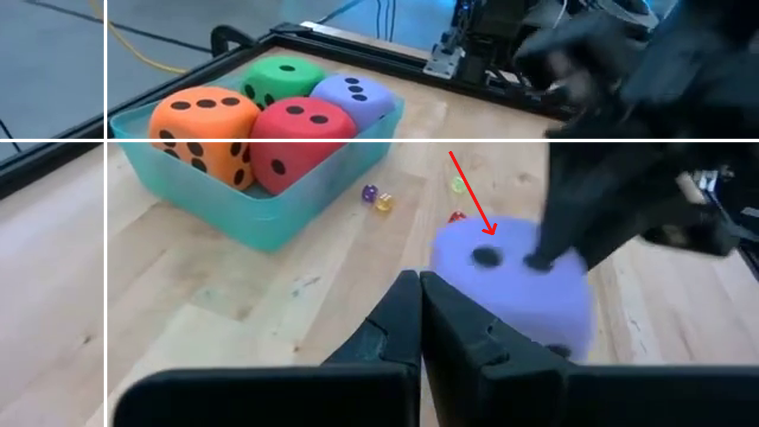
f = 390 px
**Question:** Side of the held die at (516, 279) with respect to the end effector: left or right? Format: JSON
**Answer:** {"value": "right"}

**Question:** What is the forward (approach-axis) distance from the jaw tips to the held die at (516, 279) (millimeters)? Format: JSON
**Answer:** {"value_mm": 81}

